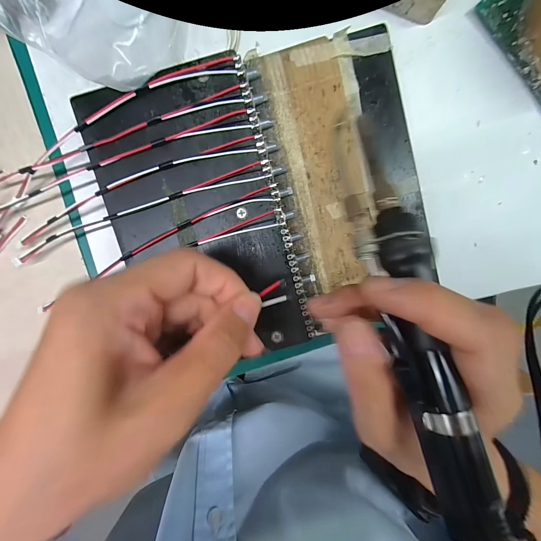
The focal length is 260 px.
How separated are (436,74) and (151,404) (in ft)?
0.941

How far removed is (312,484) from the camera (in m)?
0.210

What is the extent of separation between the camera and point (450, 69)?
0.665ft

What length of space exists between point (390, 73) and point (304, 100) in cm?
6.6

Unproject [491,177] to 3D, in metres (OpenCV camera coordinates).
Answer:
(0.179, -0.075, 0.212)

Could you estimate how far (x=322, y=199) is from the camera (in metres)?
0.200

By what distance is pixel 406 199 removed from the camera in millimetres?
203

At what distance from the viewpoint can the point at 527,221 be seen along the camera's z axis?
21.5 cm

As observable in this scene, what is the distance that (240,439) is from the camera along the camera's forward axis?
0.243m

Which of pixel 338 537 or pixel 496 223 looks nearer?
pixel 338 537

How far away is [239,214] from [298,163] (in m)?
0.060

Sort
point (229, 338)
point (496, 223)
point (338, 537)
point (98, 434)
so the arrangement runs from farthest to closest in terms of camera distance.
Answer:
point (496, 223), point (338, 537), point (229, 338), point (98, 434)

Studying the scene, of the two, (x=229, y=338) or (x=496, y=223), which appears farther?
(x=496, y=223)

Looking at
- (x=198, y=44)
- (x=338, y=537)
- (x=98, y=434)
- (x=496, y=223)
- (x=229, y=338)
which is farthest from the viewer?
(x=496, y=223)

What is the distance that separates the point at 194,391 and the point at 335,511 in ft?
0.540

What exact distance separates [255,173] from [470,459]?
182 mm

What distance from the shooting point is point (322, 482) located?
20.8cm

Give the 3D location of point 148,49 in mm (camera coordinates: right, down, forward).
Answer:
(-82, -150, 178)

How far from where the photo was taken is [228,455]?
0.226 metres

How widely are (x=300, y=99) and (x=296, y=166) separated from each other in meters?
0.047

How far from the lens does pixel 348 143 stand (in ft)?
0.644

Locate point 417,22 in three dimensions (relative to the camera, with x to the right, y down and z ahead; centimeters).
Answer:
(10.9, -18.5, 19.5)
